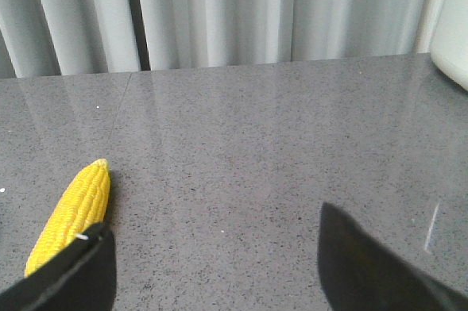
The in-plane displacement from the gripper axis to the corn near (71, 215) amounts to 13.4cm left and 12.2cm down.
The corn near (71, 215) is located 28.4cm from the end effector's fingertips.
